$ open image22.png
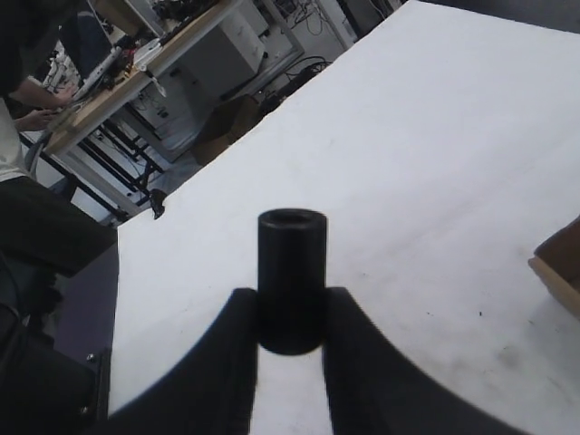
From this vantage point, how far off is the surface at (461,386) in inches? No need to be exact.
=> Approximately 11 inches.
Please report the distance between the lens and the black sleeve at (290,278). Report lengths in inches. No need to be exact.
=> Approximately 4 inches.
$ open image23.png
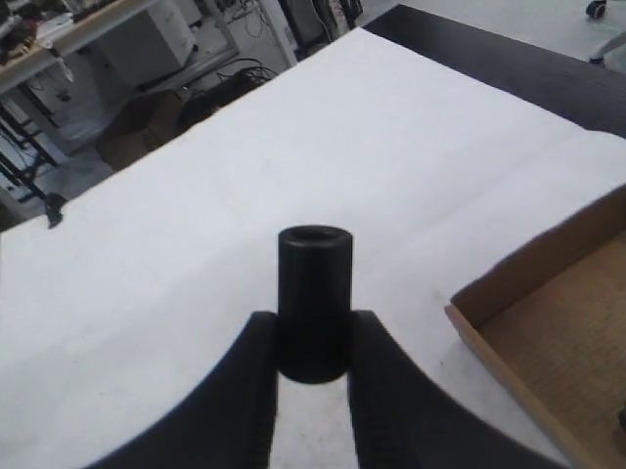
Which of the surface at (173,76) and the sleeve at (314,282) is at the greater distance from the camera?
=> It's the surface at (173,76).
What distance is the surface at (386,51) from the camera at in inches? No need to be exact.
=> It's about 25 inches away.
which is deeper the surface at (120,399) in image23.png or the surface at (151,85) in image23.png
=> The surface at (151,85) in image23.png lies farther out.
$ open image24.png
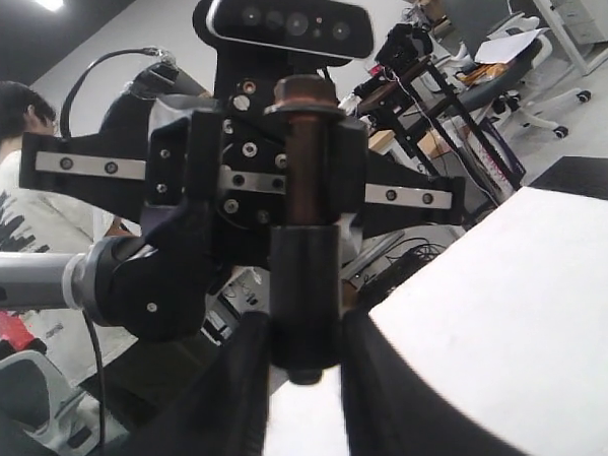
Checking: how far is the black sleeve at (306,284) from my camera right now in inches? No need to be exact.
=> Roughly 4 inches.
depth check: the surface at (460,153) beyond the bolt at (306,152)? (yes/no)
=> Yes
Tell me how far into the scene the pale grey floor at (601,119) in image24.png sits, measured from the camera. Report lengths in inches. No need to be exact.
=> It's about 96 inches away.
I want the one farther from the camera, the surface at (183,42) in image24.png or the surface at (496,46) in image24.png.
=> the surface at (183,42) in image24.png
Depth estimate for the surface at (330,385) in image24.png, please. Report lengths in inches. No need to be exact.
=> Estimated at 26 inches.
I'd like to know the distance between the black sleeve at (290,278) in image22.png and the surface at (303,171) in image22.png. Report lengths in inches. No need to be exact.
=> Around 17 inches.
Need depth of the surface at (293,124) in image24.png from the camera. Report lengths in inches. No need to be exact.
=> Maybe 4 inches.
